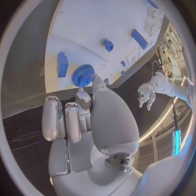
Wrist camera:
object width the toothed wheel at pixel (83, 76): 2 inches
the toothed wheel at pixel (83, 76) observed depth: 5 inches
